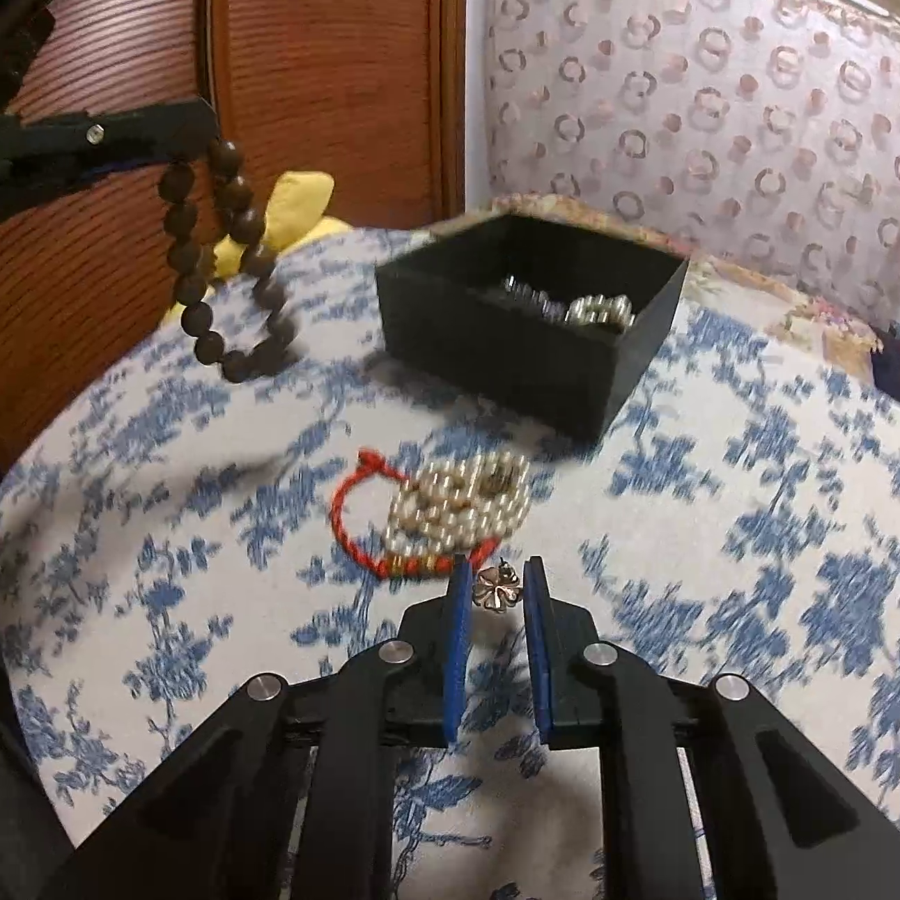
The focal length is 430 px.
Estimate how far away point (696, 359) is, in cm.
24.1
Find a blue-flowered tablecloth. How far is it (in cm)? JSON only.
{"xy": [742, 523], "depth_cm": 16.2}
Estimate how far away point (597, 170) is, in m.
1.663
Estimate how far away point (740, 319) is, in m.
0.875
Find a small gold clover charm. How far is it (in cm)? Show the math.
Pixel: (497, 589)
Edge pixels: (484, 567), (507, 610)
Span in the image = √((507 − 484)² + (610 − 567)²) = 49 px
Real span ≈ 1.6 cm
Distance from the camera = focal length × real span / span in the image = 430 × 1.6 / 49 = 14.0 cm
